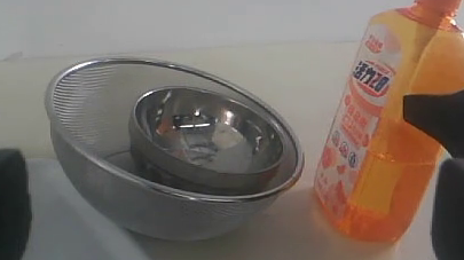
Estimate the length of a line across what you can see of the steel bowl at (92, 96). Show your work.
Actual size ~ 18.0 cm
Edges: (47, 110), (284, 189)
Size in the image = sqrt((284 - 47)**2 + (189 - 110)**2) = 250 px
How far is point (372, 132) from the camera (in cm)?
45.1
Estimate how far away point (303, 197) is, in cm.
54.1
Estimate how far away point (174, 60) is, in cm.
79.3
